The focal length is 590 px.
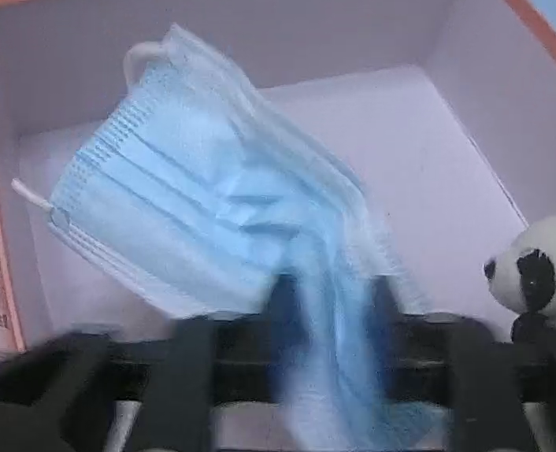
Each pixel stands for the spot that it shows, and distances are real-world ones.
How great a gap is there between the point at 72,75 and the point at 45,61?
0.02m

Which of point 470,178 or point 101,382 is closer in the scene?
point 101,382

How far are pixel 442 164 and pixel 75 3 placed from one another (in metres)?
0.26

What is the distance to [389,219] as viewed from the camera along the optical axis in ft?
1.19

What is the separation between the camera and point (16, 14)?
0.842 feet

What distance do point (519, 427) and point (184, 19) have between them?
0.29 meters

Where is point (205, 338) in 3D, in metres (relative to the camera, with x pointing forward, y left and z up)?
(0.096, 0.012, -0.019)

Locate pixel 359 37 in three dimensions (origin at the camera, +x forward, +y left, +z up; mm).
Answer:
(379, -54, 126)

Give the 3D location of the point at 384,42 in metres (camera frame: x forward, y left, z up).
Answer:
(0.392, -0.074, 0.127)

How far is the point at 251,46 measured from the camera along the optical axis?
13.76 inches

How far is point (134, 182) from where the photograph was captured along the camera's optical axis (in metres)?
0.17

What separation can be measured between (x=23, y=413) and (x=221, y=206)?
0.11 meters

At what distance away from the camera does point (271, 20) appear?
1.106 ft

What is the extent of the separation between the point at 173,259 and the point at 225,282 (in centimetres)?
1.7

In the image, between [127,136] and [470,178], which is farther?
[470,178]

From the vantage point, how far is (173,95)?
18.1 cm

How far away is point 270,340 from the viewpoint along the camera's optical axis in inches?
4.03

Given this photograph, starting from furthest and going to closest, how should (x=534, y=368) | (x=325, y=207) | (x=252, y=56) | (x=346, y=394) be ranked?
1. (x=252, y=56)
2. (x=325, y=207)
3. (x=346, y=394)
4. (x=534, y=368)

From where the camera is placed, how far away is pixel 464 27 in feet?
1.24

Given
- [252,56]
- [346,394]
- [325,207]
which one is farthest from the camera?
[252,56]

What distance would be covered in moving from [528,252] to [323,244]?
0.299 feet

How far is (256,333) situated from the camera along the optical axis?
10.3 centimetres

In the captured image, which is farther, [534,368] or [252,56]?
[252,56]
